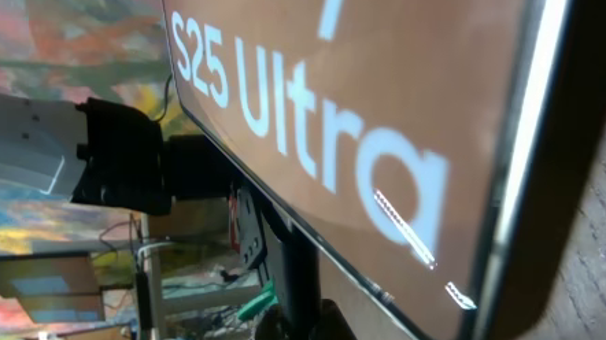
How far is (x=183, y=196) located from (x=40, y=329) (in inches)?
128.42

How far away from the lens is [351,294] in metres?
0.297

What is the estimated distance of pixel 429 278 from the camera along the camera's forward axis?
3.9 cm

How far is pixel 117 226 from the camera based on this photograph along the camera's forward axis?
1.664 metres

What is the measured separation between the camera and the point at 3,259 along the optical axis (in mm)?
1409

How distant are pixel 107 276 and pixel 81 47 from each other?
1.227 metres

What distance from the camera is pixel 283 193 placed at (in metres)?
0.060

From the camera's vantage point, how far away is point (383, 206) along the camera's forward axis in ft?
0.139

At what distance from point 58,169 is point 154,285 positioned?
4.048 ft

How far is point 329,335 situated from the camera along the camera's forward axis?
0.077 m

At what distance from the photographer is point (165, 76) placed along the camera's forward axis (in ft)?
3.723

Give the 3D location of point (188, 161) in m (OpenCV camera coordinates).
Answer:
(-0.105, -0.008, 0.405)

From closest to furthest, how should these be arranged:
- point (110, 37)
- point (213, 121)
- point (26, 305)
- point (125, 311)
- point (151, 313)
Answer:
1. point (213, 121)
2. point (110, 37)
3. point (151, 313)
4. point (26, 305)
5. point (125, 311)

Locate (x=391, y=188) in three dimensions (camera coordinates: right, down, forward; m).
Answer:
(0.008, 0.002, 0.041)

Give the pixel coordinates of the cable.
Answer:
(295, 277)

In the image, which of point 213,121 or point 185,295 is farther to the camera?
point 185,295

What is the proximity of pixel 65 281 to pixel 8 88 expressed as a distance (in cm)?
96.4

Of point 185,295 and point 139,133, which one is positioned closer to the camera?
point 139,133
